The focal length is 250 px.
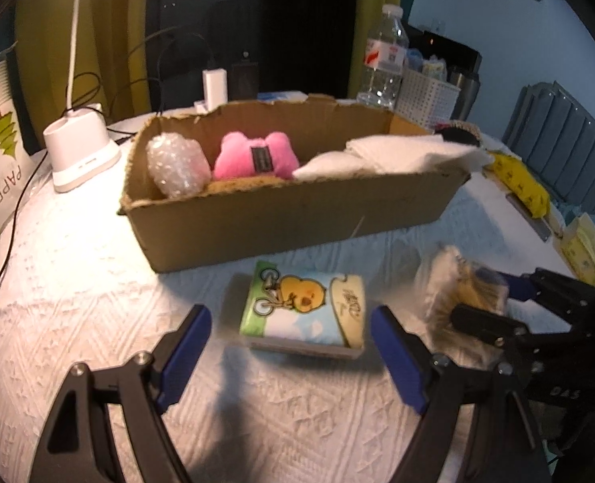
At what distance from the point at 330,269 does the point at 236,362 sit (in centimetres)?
8.8

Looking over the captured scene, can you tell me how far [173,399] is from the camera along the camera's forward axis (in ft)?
0.210

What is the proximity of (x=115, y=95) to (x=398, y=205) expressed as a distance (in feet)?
1.846

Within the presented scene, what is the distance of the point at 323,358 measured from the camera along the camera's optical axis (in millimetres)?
128

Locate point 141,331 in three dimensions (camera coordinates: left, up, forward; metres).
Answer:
(0.095, -0.055, 0.120)

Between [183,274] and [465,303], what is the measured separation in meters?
0.183

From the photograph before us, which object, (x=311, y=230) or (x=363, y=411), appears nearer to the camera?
(x=363, y=411)

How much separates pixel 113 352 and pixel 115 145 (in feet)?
0.900

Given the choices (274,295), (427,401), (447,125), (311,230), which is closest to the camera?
(427,401)

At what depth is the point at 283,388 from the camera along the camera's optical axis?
11.4 centimetres

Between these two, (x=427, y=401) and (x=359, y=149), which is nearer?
(x=427, y=401)

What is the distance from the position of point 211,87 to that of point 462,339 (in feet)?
1.225

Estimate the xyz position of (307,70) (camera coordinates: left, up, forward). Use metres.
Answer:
(-0.047, 0.688, 0.814)

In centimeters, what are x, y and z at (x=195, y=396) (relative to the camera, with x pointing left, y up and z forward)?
(5.3, -8.2, 10.2)

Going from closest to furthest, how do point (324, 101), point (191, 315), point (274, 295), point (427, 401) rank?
point (427, 401), point (191, 315), point (274, 295), point (324, 101)

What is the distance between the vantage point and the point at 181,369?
0.075 m

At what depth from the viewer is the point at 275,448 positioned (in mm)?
90

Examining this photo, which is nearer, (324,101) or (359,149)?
(359,149)

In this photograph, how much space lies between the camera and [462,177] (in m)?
0.166

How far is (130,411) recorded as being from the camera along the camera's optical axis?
0.043m

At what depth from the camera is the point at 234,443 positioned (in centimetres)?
8.9

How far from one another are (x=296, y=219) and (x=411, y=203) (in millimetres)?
93

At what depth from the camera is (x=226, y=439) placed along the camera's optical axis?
0.090 meters
